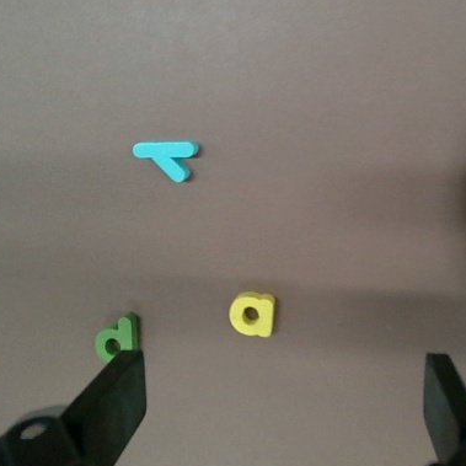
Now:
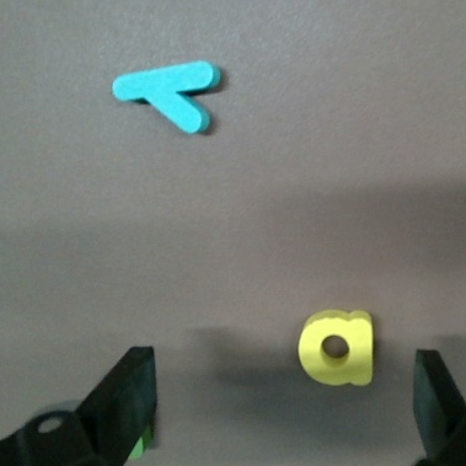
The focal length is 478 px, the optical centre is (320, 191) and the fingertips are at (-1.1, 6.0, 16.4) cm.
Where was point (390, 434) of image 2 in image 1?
[280, 366]
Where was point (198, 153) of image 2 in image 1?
[180, 192]
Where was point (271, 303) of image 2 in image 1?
[216, 284]
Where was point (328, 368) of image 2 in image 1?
[246, 325]
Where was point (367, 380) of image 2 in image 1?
[268, 334]
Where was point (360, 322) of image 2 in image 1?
[266, 302]
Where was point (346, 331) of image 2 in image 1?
[257, 306]
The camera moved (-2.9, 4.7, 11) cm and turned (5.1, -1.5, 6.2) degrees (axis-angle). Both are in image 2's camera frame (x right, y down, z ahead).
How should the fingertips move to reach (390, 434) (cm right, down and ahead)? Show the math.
In image 1: (280, 366)
Lens distortion: small
With the camera's turn undone = (280, 366) rotated by (-5.1, 1.5, -6.2) degrees = (313, 418)
Shift in x = 313 - 390 = -77 px
Pixels from centre = 313 - 320 = -7 px
Depth = (focal length * move right - pixels from centre * move ahead) / shift = (478 * (-2.9) - (-7) * 11) / (-77) = (-1386.2 - (-77)) / (-77) = -1309.2 / (-77) = 17.0 cm
Right of the camera ~ 2.5 cm
Down from the camera ~ 8.8 cm
Offset = (right, down, depth) - fingertips = (2.5, 8.8, 17.0) - (-1.1, 6.0, 16.4) = (3.6, 2.8, 0.6) cm
Between the fingers? no
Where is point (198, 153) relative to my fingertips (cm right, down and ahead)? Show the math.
In image 1: (180, 192)
Lens distortion: small
With the camera's turn undone = (180, 192) rotated by (-5.1, 1.5, -6.2) degrees = (196, 249)
Shift in y = 249 - 153 = 96 px
Pixels from centre = 249 - 191 = 58 px
Depth = (focal length * move down - pixels from centre * move ahead) / shift = (478 * 4.7 - 58 * 11) / 96 = (2246.6 - 638) / 96 = 1608.6 / 96 = 16.8 cm
Right of the camera = (x - centre x) * depth / focal length = (198 - 320) * 16.8 / 478 = -4.3 cm
Down from the camera = (y - centre y) * depth / focal length = (153 - 191) * 16.8 / 478 = -1.3 cm
Offset = (right, down, depth) - fingertips = (-4.3, -1.3, 16.8) - (-1.1, 6.0, 16.4) = (-3.2, -7.3, 0.4) cm
Between the fingers? no
